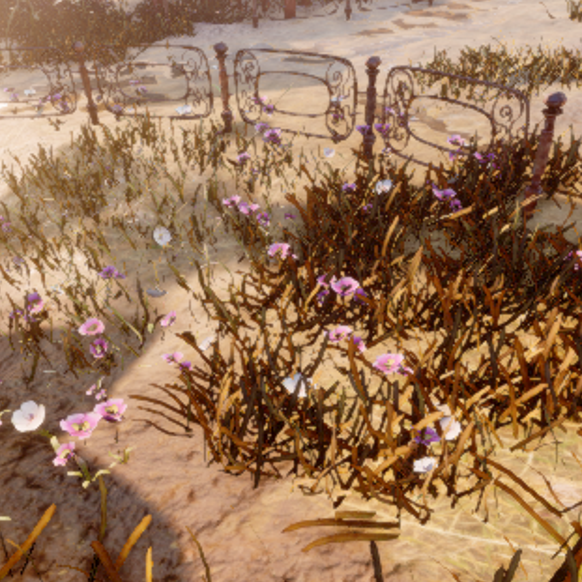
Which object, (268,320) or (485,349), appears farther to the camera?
(268,320)

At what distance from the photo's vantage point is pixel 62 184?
6845 mm

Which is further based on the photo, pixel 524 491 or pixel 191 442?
pixel 191 442

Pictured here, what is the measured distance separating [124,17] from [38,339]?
12.0m

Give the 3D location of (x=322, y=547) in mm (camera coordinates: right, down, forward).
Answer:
(129, 1041, 2296)

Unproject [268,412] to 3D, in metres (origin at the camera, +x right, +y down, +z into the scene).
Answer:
(-0.12, 0.67, 3.16)

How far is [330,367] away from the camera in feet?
12.7

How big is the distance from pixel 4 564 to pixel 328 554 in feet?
4.57

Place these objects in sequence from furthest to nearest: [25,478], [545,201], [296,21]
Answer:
1. [296,21]
2. [545,201]
3. [25,478]

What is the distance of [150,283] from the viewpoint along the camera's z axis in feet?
17.4

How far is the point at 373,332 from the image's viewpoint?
4171mm

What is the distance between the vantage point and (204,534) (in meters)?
2.51

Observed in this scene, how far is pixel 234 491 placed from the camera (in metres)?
2.79

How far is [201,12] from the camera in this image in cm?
1571

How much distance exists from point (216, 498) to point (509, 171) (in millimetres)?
4035

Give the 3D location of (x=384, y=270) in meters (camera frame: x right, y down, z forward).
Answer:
(0.67, -0.11, 4.54)

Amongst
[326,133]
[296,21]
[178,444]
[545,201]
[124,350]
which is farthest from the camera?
[296,21]

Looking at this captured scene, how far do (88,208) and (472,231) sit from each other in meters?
3.92

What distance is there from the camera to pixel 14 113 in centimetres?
901

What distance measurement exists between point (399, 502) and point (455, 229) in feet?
9.51

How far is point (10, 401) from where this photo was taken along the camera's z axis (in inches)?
157

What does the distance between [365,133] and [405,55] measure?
494 centimetres
